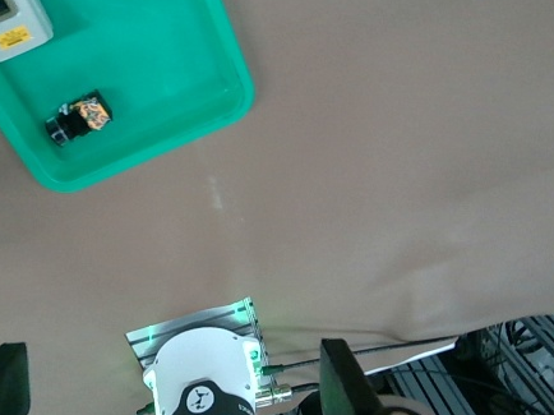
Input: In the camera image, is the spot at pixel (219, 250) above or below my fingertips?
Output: above
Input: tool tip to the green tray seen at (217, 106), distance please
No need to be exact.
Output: roughly 0.42 metres
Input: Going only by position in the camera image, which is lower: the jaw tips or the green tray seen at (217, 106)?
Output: the jaw tips
